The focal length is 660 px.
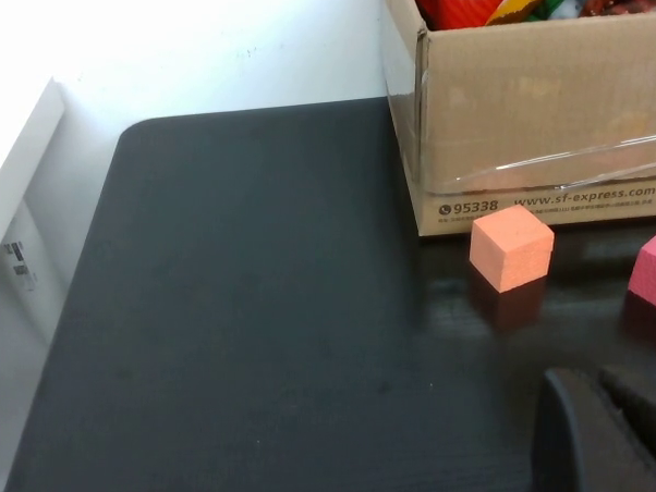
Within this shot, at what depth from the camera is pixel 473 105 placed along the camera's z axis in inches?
15.10

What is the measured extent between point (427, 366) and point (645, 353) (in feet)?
0.398

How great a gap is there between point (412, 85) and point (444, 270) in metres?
0.121

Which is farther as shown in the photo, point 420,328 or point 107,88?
point 107,88

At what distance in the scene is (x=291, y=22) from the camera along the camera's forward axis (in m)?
0.565

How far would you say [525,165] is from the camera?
16.37 inches

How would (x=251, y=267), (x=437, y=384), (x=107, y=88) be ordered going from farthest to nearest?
(x=107, y=88), (x=251, y=267), (x=437, y=384)

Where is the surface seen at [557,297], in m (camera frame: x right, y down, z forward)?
(0.142, 0.032, 0.408)

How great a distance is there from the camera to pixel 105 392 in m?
0.380

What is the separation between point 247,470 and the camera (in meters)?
0.334

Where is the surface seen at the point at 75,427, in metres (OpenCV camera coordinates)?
(-0.138, 0.100, 0.364)

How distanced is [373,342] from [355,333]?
0.013m

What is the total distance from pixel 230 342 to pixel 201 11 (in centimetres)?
30.1

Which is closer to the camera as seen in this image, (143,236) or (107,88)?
(143,236)

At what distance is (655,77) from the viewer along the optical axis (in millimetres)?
374

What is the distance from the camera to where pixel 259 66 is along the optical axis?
23.21 inches

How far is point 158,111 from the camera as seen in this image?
611 millimetres

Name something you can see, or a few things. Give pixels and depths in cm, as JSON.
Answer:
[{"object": "orange block", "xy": [512, 246], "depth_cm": 39.7}]
